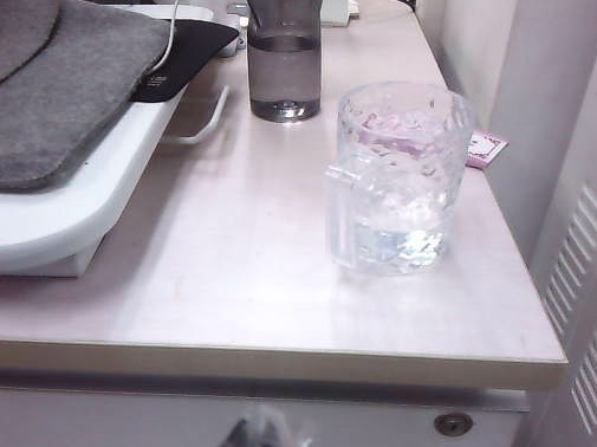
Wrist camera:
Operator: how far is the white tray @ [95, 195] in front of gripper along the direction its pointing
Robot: 20.1 centimetres
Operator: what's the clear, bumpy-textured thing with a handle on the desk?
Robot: a clear mug
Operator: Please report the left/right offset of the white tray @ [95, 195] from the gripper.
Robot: 10.8 centimetres to the left
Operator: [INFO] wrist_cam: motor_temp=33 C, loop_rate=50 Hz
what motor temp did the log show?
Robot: 33 C
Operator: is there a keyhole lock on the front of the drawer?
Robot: Yes, there's a round keyhole lock on the drawer front.
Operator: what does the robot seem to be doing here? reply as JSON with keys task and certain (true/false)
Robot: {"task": "possibly reaching for the clear mug on the desk", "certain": false}
